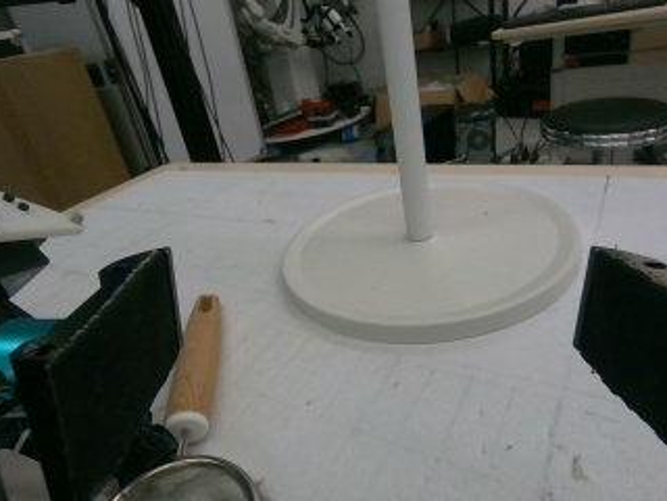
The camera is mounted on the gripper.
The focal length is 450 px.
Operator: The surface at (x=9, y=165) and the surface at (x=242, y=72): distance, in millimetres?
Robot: Estimated: 1341mm.
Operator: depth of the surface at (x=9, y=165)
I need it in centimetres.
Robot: The camera is 170.5cm from the surface at (x=9, y=165).
